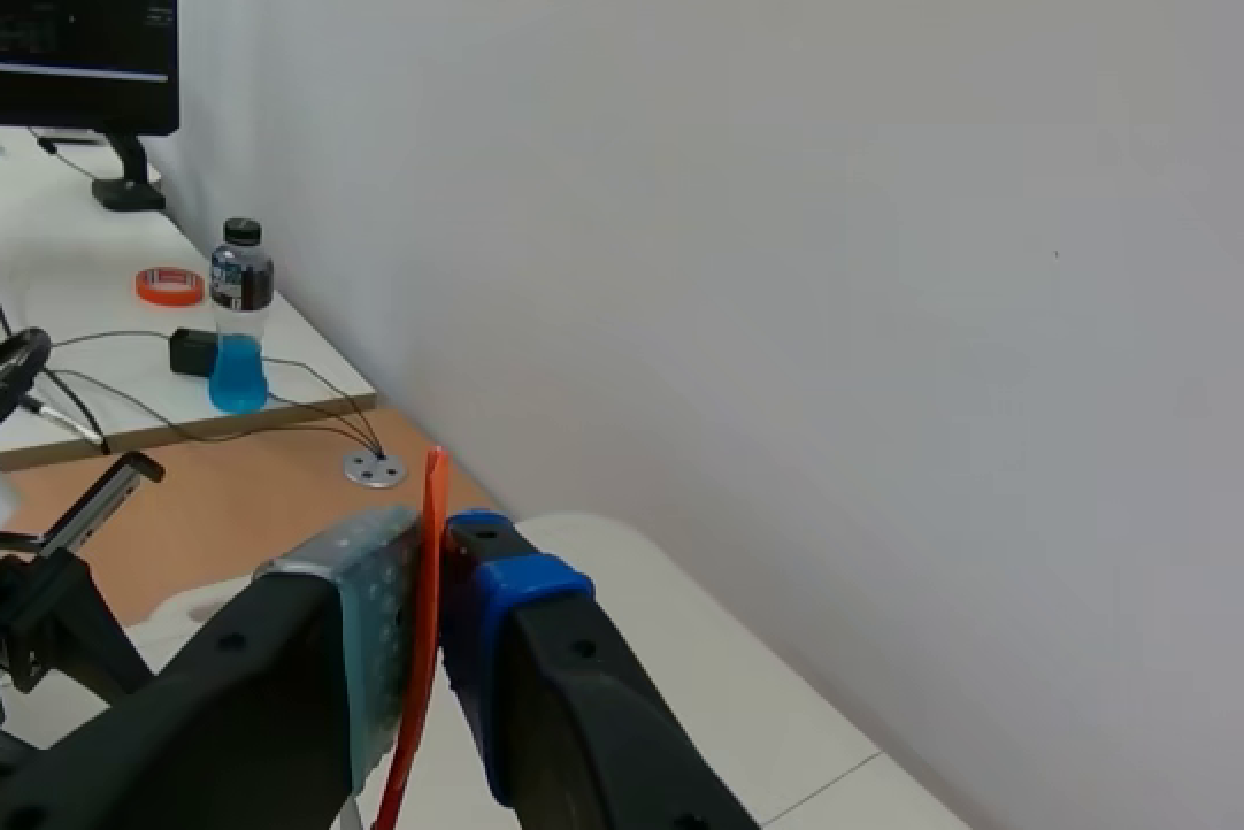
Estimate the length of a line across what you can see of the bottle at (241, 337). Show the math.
True size ≈ 22.7 cm
Opposite edges: (240, 412), (243, 219)
Size in pixels = √((243 - 240)² + (412 - 219)²) = 193 px
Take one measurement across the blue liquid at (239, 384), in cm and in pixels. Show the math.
True size ≈ 9.0 cm
Opposite edges: (239, 336), (239, 412)
Size in pixels = 412 - 336 = 76 px
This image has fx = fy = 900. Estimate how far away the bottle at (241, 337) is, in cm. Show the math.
Distance from the camera = focal length · true size / size in pixels = 900 · 22.7 / 193 = 105.9 cm
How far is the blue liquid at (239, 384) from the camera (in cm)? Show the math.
Distance from the camera = focal length · true size / size in pixels = 900 · 9.0 / 76 = 106.6 cm
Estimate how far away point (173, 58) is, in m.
1.25
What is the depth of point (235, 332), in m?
1.05
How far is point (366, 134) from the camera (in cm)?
108.6
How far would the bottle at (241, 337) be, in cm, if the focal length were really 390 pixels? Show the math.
Distance from the camera = focal length · true size / size in pixels = 390 · 22.7 / 193 = 45.9 cm
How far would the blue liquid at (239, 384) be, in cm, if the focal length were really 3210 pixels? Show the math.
Distance from the camera = focal length · true size / size in pixels = 3210 · 9.0 / 76 = 380.1 cm
